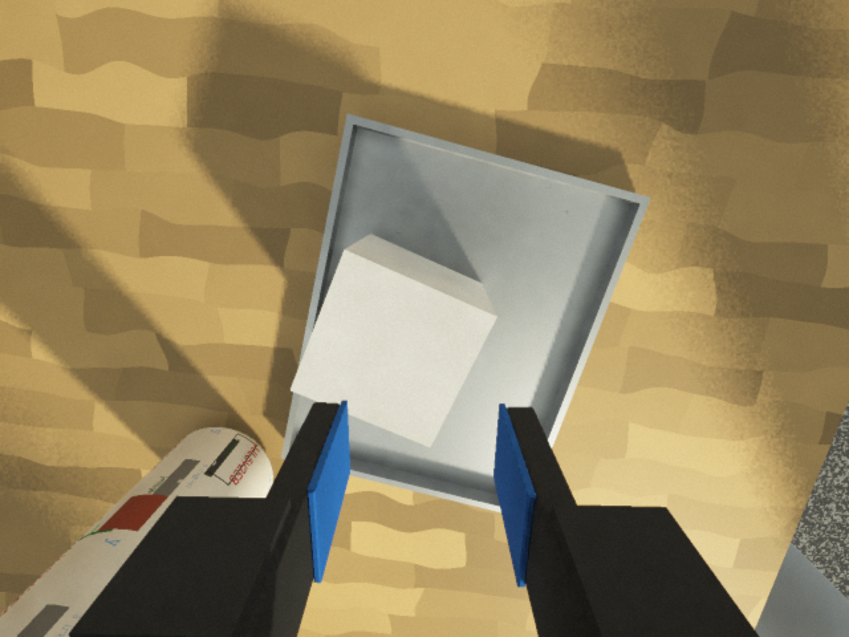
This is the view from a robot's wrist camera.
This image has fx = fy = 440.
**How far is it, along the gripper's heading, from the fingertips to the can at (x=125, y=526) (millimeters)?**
roughly 42 millimeters

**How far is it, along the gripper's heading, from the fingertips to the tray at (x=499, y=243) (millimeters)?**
roughly 112 millimeters

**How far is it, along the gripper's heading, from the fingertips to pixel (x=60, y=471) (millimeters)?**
roughly 118 millimeters

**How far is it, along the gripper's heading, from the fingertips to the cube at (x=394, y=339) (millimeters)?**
roughly 57 millimeters

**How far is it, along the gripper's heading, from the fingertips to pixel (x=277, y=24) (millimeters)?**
roughly 121 millimeters

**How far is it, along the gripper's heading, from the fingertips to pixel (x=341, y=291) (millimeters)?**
roughly 58 millimeters

